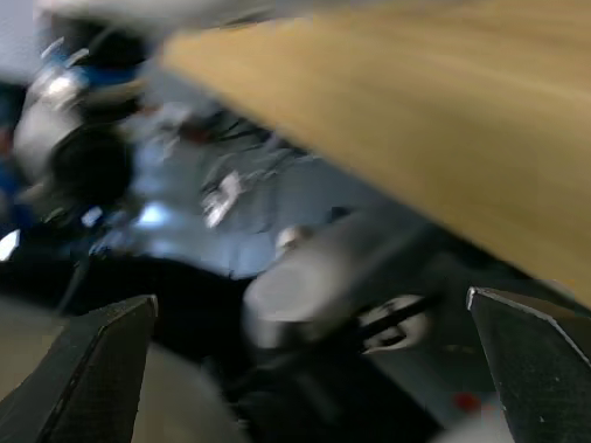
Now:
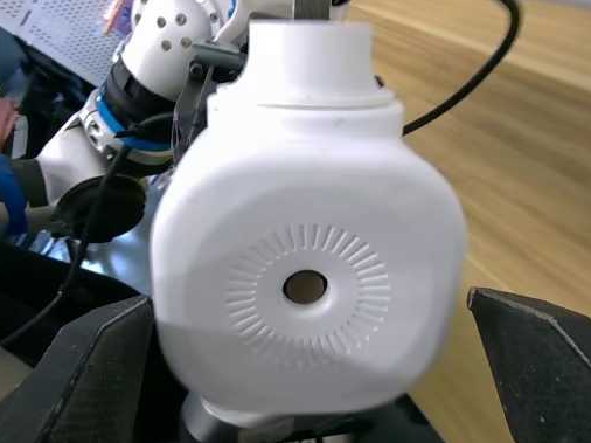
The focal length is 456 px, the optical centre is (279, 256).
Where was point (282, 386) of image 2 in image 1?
moved
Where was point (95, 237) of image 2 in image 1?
[86, 203]
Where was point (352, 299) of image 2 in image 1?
moved
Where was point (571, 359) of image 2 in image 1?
on the gripper
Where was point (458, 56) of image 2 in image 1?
out of view
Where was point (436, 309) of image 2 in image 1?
moved
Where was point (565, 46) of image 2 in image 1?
out of view
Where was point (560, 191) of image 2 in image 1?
out of view
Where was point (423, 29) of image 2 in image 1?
out of view
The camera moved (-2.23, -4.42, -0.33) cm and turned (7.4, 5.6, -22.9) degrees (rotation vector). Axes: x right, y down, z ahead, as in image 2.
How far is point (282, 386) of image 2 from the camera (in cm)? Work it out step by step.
Match in image 1: it moved, so can't triangulate
Estimated depth ≈ 9.7 cm
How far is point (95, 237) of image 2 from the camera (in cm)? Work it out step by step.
Match in image 1: (86, 203)
Lens distortion: small
Without the rotation = (86, 203) rotated by (-7.4, -5.6, 22.9) degrees = (62, 178)
Disparity in y = 178 - 237 = -59 px
Pixels from centre = 178 - 256 = -78 px
Depth = (focal length * move down - pixels from centre * move ahead) / disparity = (456 * (-4.42) - (-78) * (-0.33)) / (-59) = (-2015.52 - 25.74) / (-59) = -2041.26 / (-59) = 34.6 cm
